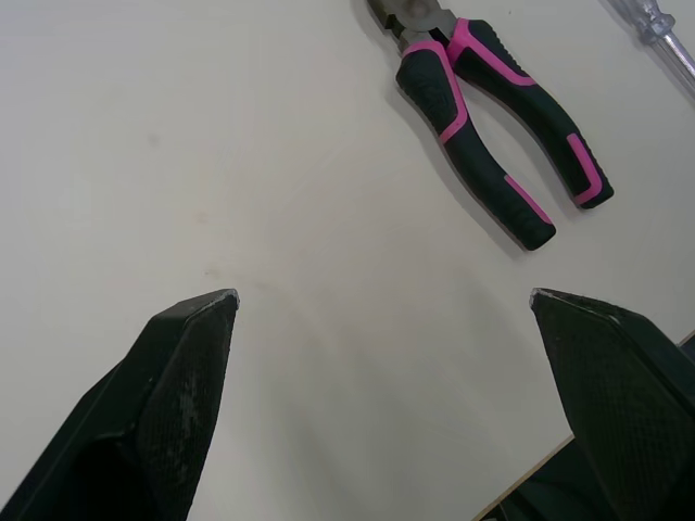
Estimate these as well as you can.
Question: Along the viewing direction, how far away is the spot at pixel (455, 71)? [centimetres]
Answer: I'd say 19 cm.

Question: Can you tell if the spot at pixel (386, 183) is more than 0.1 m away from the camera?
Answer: Yes.

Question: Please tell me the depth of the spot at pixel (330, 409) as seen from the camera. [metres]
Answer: 0.16 m, roughly.

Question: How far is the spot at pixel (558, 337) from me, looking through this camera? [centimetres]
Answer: About 9 cm from the camera.

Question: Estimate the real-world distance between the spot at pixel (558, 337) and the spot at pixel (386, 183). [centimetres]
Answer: I get 11 cm.

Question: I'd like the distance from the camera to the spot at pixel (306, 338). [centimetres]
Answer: The depth is 16 cm.

